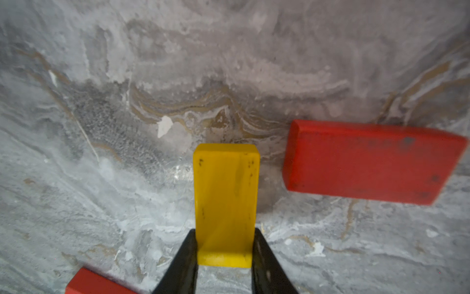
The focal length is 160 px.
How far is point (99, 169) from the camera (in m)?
0.105
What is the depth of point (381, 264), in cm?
10.5
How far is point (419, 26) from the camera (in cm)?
6.2
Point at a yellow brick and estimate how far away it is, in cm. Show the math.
Location: (221, 216)
Endpoints: (195, 204), (256, 206)
Apparent span = sqrt((256 - 195)^2 + (206 - 204)^2) = 61 px
Actual span: about 2.7 cm
Distance = focal length * actual span / apparent span = 160 * 2.7 / 61 = 7.1 cm
